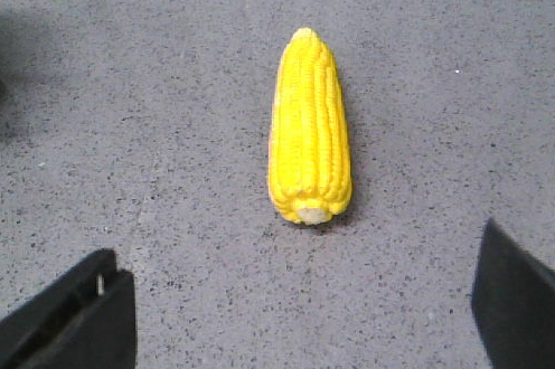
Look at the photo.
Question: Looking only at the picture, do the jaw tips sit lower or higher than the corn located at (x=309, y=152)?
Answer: Lower.

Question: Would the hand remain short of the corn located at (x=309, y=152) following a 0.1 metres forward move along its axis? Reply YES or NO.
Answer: YES.

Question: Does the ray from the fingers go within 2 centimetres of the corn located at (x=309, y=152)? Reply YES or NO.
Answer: NO.

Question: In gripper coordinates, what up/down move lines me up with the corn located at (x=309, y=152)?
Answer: 0.055 metres down.

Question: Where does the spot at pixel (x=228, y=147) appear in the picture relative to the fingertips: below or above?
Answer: Above.

